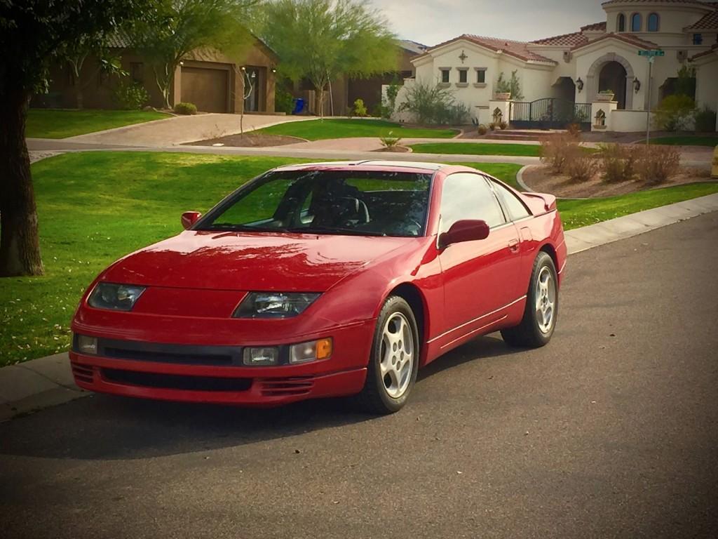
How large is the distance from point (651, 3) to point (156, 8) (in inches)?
2081

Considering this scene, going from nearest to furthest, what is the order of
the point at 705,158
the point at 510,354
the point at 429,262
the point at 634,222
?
the point at 429,262 → the point at 510,354 → the point at 634,222 → the point at 705,158

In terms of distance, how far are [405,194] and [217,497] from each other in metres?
3.25

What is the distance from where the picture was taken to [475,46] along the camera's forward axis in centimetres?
6319

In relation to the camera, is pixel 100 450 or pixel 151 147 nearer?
pixel 100 450

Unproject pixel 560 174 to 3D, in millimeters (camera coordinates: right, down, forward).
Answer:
(5145, -2425, 30516)

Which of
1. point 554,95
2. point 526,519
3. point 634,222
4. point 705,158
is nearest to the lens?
point 526,519

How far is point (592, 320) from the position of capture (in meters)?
10.7

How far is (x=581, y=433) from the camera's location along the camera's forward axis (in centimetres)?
667

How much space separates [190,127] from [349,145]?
9.32 meters

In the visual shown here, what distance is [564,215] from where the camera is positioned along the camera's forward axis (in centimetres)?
2138

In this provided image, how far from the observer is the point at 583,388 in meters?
7.88

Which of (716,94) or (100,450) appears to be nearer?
(100,450)

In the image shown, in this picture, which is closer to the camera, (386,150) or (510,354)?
(510,354)

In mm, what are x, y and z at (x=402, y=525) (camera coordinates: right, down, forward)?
(185, 1080, 5051)

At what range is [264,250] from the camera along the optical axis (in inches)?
288

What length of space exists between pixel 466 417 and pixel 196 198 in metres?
22.7

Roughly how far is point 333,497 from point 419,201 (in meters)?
3.01

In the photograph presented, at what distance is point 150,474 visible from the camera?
5.82m

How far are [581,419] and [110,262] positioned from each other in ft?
30.7

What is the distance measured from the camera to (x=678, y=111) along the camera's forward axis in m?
52.4

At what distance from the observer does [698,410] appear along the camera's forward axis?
23.8 ft

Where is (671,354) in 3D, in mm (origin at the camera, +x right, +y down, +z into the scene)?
(2366, 645, 9055)
